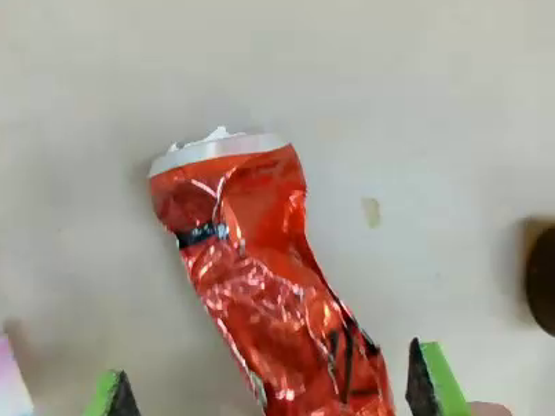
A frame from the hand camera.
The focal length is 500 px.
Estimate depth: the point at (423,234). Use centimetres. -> 21.8 cm
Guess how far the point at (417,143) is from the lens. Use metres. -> 0.219 m
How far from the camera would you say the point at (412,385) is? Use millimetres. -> 136 mm
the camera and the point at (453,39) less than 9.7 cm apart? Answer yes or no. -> no
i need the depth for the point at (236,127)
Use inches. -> 8.1 in
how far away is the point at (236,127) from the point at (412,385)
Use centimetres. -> 12.3 cm
